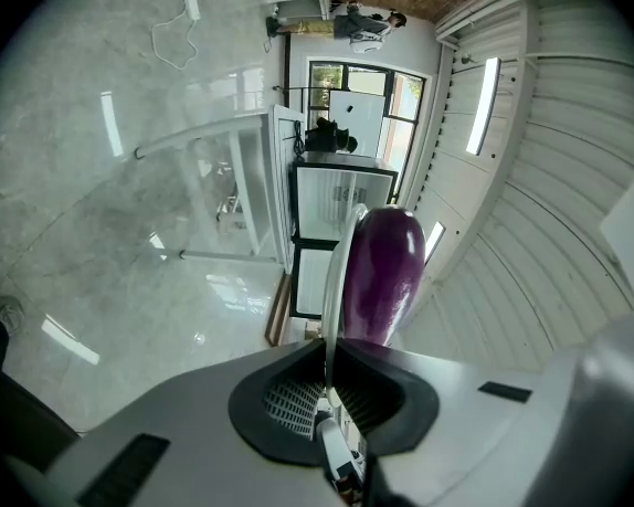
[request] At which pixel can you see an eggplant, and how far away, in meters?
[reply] (383, 268), 0.10 metres
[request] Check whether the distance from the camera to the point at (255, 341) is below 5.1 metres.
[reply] yes
